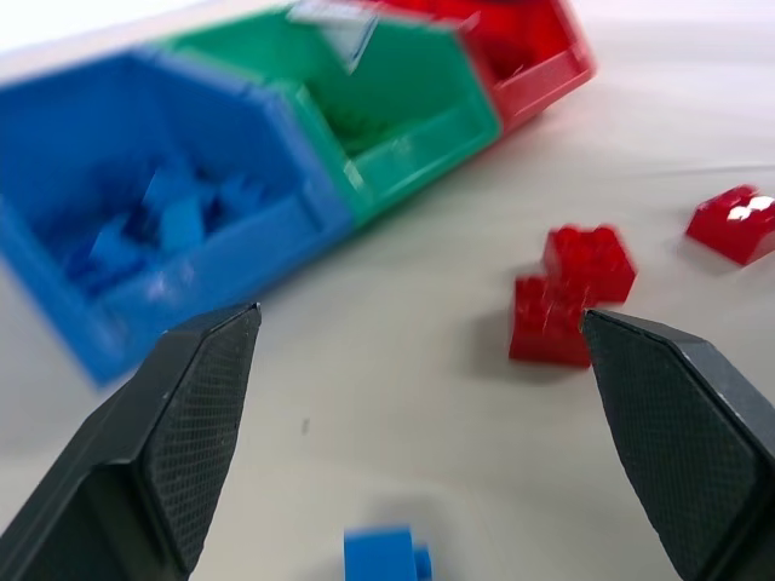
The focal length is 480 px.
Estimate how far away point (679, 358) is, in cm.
7.2
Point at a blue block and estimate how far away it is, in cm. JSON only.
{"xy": [384, 556], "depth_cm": 12.7}
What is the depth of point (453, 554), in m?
0.14
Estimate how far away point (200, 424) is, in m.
0.07
